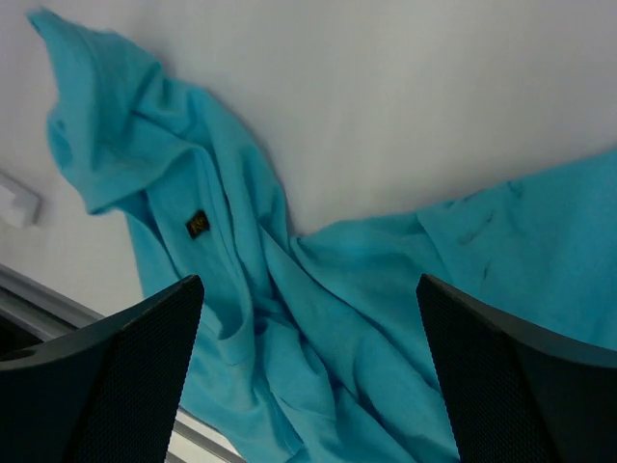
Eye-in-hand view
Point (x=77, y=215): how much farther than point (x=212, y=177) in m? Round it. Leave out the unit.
0.08
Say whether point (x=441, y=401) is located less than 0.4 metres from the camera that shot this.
Yes
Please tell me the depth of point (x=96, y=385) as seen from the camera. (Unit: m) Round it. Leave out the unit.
0.08
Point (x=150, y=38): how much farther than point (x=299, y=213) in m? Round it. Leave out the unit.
0.05
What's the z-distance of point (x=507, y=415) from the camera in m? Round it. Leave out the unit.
0.08
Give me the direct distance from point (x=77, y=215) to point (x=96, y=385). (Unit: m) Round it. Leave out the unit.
0.33
